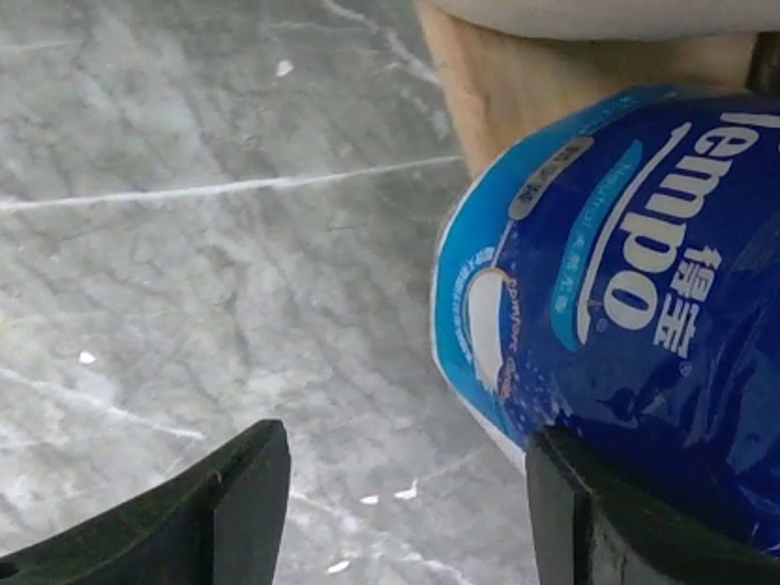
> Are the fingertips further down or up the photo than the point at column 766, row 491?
The fingertips are further up in the photo.
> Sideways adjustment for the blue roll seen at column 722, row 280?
Should be 0.047 m right.
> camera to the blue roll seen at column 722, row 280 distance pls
0.112 m, roughly.
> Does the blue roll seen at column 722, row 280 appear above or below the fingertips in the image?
In the image, the blue roll seen at column 722, row 280 is above the fingertips.
